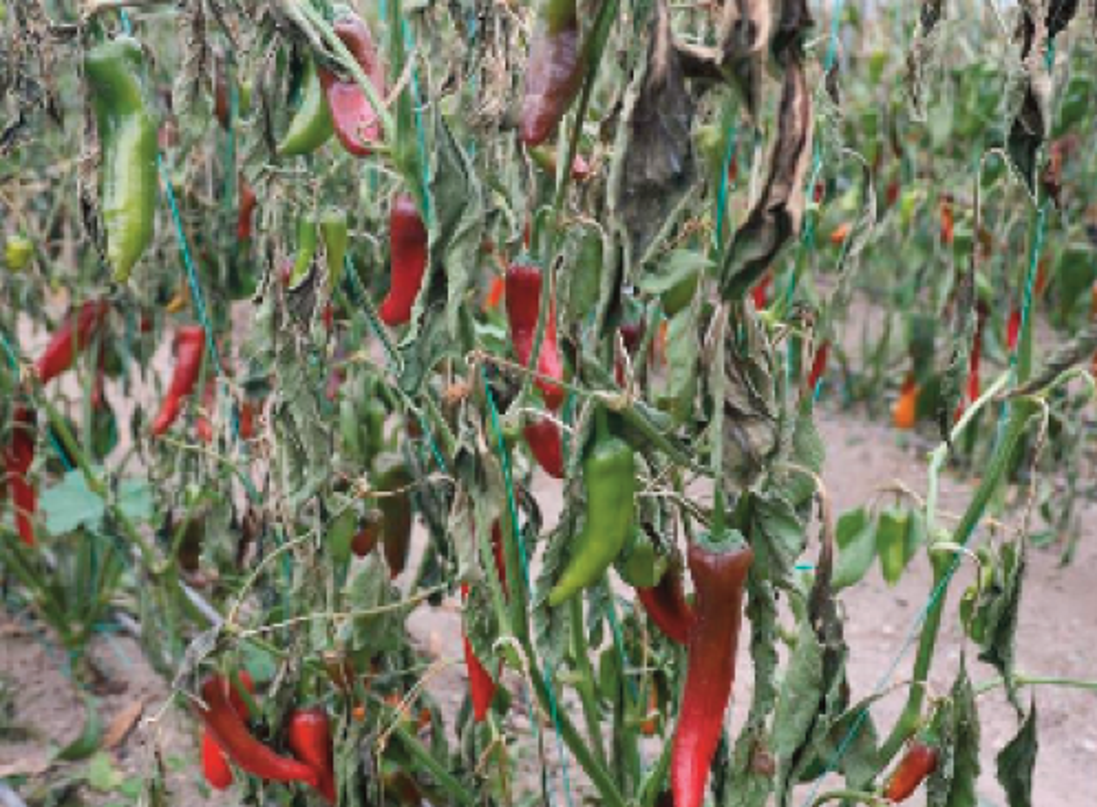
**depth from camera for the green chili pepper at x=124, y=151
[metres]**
1.187

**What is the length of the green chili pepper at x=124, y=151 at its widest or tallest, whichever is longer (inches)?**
5.4

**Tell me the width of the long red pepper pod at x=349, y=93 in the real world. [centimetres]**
3.4

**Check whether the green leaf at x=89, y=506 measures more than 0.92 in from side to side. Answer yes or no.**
yes

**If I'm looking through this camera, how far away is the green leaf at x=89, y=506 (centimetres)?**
167.2

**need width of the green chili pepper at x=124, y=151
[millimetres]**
32

